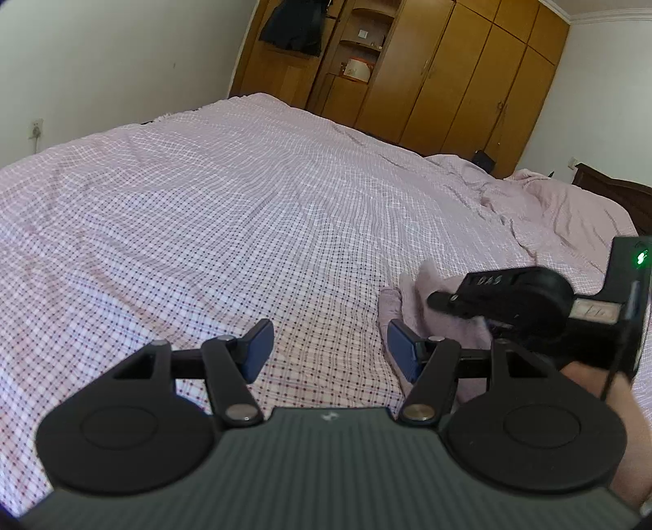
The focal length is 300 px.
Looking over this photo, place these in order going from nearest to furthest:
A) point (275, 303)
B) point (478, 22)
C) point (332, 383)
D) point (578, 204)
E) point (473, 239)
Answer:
point (332, 383) → point (275, 303) → point (473, 239) → point (578, 204) → point (478, 22)

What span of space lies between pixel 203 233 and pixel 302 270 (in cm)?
12.1

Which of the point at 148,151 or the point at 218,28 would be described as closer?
the point at 148,151

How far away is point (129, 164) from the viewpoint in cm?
37.4

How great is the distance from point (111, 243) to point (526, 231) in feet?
3.692

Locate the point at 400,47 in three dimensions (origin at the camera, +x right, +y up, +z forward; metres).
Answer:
(0.643, 1.885, 2.239)

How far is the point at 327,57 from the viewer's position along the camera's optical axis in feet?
9.208

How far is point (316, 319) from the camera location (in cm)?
28.3

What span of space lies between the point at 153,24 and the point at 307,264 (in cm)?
218.9

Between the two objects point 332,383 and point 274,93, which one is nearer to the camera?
point 332,383

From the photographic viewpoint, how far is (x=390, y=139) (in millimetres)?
2705

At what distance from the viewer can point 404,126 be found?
2.628 m

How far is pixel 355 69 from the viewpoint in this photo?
252.4 centimetres

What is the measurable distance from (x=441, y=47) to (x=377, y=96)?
0.820 meters

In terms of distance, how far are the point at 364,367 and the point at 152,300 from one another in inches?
7.62

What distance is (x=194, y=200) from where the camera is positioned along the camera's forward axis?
36.1 centimetres

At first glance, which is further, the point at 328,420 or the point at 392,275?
the point at 392,275

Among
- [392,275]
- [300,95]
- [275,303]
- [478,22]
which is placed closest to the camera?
[275,303]

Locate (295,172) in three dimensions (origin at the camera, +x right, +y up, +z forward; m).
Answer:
(-0.068, 0.162, 0.584)

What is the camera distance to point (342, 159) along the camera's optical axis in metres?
0.801

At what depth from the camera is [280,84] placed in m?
2.988

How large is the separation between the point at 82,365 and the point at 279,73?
3.506m

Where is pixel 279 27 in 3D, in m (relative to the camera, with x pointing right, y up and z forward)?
(-0.532, 2.407, 2.521)
